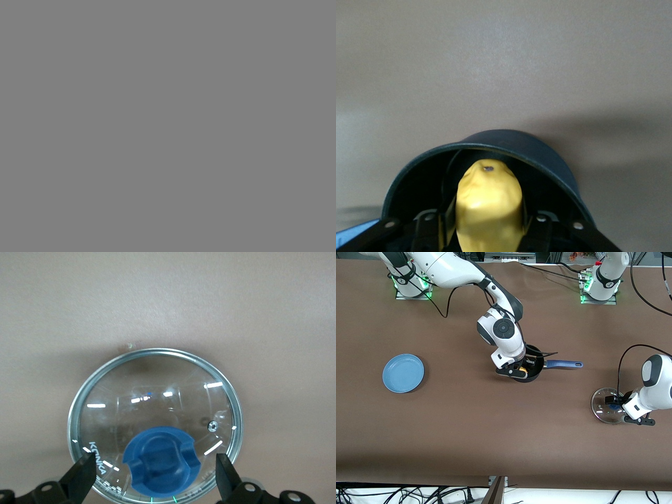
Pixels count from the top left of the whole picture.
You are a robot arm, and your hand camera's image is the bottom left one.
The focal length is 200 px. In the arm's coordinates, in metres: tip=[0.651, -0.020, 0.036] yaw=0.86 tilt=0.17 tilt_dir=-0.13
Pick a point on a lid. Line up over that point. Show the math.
Lid: at (157, 409)
Spot straight below the gripper: (156, 457)
Error right in the picture ≈ 0.003 m
Error up in the picture ≈ 0.025 m
Picture right, in the arm's axes = (cos(yaw), sin(yaw)) = (cos(0.86), sin(0.86)) = (0.652, 0.758)
Picture up, in the arm's axes = (-sin(yaw), cos(yaw)) = (-0.758, 0.652)
Move = error right · picture right + error up · picture up = 0.003 · (0.652, 0.758) + 0.025 · (-0.758, 0.652) = (-0.017, 0.019) m
Target = tip + move = (0.651, -0.020) + (-0.017, 0.019) = (0.634, -0.001) m
Length of the move = √((-0.017)² + 0.019²) = 0.025 m
Lined up before moving (within 0.02 m)? 0.025 ≥ 0.02, so no
